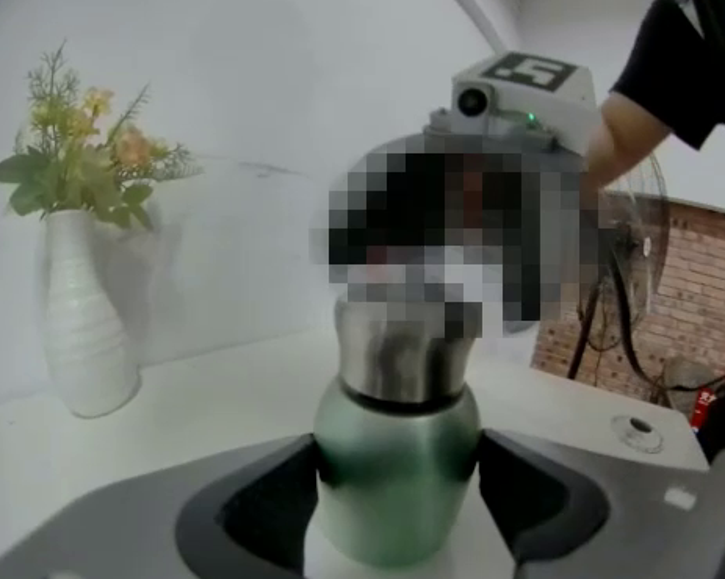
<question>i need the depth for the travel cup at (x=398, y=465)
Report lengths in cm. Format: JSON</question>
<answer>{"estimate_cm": 7.1}</answer>
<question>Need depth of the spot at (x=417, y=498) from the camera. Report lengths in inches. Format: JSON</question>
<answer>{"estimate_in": 2.8}</answer>
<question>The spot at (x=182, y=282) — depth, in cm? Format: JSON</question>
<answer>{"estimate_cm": 31.1}</answer>
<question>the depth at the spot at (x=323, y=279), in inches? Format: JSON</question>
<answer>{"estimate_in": 18.1}</answer>
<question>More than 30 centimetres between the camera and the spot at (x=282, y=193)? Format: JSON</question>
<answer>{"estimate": true}</answer>
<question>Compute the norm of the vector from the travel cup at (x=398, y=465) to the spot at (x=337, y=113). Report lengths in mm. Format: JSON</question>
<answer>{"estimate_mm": 549}</answer>
